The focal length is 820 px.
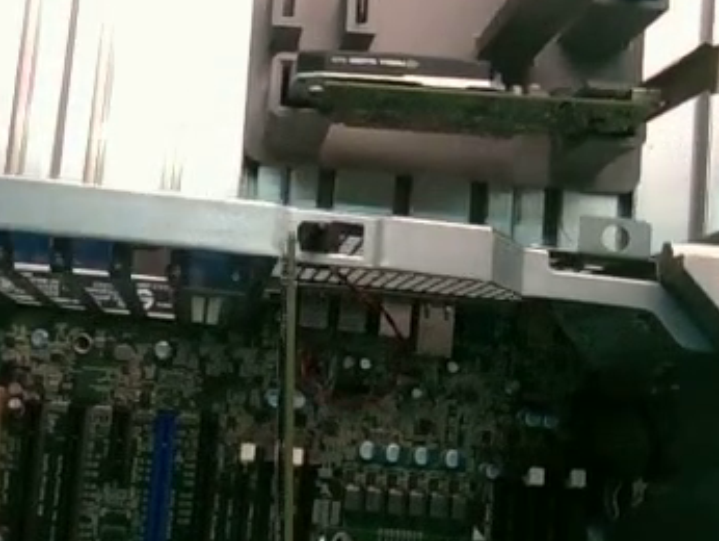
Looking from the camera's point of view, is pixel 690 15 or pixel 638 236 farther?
pixel 690 15

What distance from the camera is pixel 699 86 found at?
1.143ft

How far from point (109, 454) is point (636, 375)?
0.24 m

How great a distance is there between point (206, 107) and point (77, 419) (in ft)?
0.56

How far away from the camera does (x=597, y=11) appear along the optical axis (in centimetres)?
42.7

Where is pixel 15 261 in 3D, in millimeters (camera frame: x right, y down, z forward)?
(-118, -4, 270)

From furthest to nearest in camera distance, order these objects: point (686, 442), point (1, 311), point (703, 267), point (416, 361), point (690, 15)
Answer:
point (690, 15), point (416, 361), point (1, 311), point (686, 442), point (703, 267)

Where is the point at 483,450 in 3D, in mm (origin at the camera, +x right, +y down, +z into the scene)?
(59, 88, 402)

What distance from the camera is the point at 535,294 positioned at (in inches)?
10.88

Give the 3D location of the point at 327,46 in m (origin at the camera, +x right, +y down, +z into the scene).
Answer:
(-0.018, -0.112, 0.429)

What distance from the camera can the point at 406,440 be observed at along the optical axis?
1.298ft

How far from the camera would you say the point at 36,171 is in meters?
0.40

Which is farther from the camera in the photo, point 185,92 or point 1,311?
point 185,92

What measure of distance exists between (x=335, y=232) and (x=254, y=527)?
0.18 metres

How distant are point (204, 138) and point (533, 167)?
0.559 ft

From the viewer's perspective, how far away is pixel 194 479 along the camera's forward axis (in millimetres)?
372

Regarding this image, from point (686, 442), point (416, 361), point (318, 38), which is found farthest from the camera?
point (318, 38)

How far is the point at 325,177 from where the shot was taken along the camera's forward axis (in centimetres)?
43.2

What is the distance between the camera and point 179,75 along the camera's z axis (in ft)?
1.39

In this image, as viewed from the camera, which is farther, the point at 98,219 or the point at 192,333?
the point at 192,333

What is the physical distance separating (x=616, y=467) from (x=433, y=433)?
0.08 metres

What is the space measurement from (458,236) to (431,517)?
181 mm

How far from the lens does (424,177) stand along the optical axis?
1.451 ft
